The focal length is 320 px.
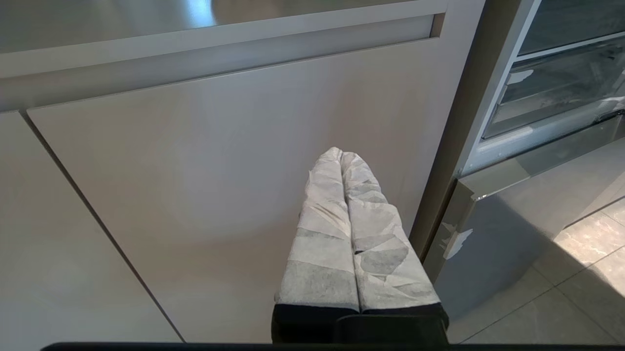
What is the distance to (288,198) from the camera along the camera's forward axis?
48.7 centimetres

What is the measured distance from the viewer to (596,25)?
581 millimetres

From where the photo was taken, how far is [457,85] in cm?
49.9

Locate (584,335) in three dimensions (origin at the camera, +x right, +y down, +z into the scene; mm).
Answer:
(1035, 595, 1227)

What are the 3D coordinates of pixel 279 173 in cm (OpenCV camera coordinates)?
(-4.6, -0.8, 44.7)

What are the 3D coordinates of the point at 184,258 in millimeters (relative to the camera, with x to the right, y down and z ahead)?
(-189, 116, 473)

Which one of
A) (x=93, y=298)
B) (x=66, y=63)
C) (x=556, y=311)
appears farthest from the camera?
(x=556, y=311)

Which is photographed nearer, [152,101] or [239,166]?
[152,101]

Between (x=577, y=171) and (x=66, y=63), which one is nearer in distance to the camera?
(x=66, y=63)

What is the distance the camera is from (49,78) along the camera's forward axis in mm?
270

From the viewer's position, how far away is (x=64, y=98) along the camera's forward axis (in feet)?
0.928

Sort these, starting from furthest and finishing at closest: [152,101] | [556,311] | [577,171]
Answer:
1. [556,311]
2. [577,171]
3. [152,101]

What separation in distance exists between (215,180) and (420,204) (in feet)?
1.637

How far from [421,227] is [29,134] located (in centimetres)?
72.0

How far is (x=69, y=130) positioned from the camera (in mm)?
294

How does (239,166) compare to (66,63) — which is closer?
(66,63)

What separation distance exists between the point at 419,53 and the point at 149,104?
0.333 m

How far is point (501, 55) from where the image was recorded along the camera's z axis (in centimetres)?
46.9

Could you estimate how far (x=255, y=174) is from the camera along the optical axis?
1.406ft

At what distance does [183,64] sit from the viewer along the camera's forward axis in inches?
12.21

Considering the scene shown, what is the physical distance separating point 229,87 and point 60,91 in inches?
5.75

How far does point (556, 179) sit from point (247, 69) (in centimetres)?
73.8

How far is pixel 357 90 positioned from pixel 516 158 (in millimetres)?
463
